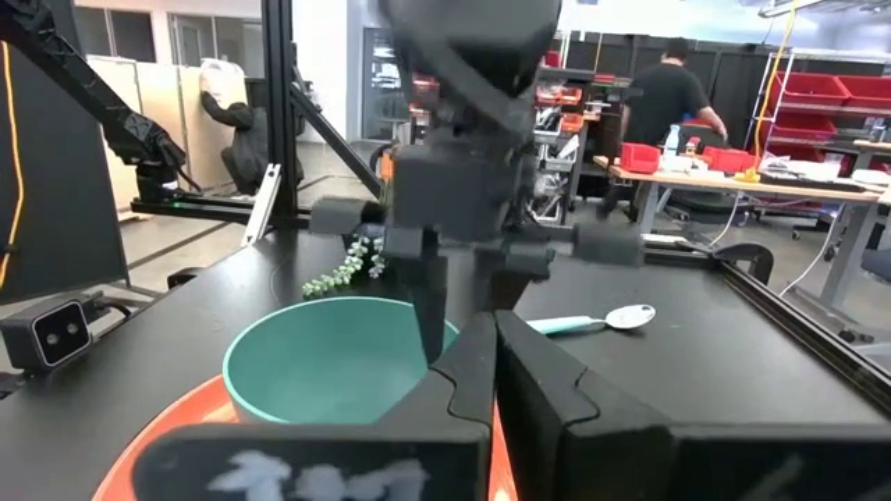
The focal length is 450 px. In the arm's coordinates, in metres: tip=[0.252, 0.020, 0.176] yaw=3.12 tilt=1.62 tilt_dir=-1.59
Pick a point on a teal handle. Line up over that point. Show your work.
Teal handle: pixel (561, 322)
Going straight down, the gripper lands: below the picture
Offset right in the picture ~ 0.125 m
Offset up in the picture ~ 0.353 m
Picture right, in the arm's axes = (cos(yaw), sin(yaw)) = (cos(3.12), sin(3.12)) = (-1.000, 0.022)
Picture up, in the arm's axes = (-sin(yaw), cos(yaw)) = (-0.022, -1.000)
Move = offset right * picture right + offset up * picture up = 0.125 * (-1.000, 0.022) + 0.353 * (-0.022, -1.000) = (-0.133, -0.350) m
New position = tip + move = (0.252, 0.020) + (-0.133, -0.350) = (0.119, -0.330) m
Length of the move = sqrt((-0.133)**2 + (-0.350)**2) = 0.374 m
Lined up to begin with (within 0.02 m)? 0.374 >= 0.02, so no
